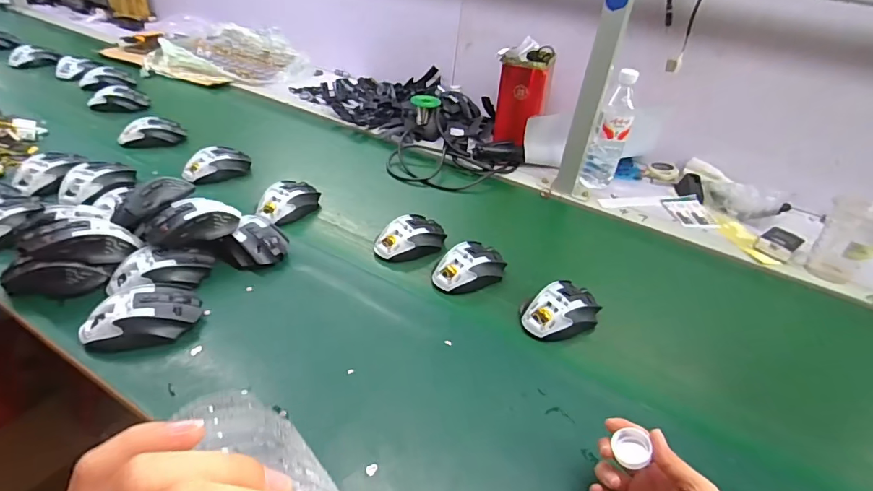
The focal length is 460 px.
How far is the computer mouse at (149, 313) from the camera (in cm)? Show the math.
Opposite edges: (78, 332), (204, 310)
Real span ≈ 14.5 cm
Span in pixels = √((204 - 78)² + (332 - 310)²) = 128 px
Distance = focal length × real span / span in pixels = 460 × 14.5 / 128 = 52.1 cm
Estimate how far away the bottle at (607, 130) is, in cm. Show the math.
Opposite edges: (633, 69), (590, 188)
Real span ≈ 24.4 cm
Span in pixels = √((633 - 590)² + (188 - 69)²) = 127 px
Distance = focal length × real span / span in pixels = 460 × 24.4 / 127 = 88.4 cm
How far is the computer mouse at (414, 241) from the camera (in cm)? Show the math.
Opposite edges: (373, 251), (443, 228)
Real span ≈ 11.3 cm
Span in pixels = √((443 - 373)² + (251 - 228)²) = 74 px
Distance = focal length × real span / span in pixels = 460 × 11.3 / 74 = 70.2 cm
